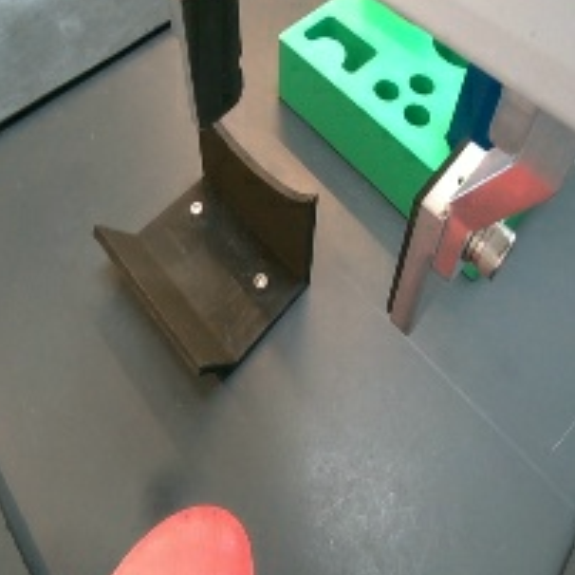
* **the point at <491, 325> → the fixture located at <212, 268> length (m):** 0.212
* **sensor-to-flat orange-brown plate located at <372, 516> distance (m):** no flat orange-brown plate in this image
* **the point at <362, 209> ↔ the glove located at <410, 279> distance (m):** no glove in this image
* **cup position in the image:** cup not visible
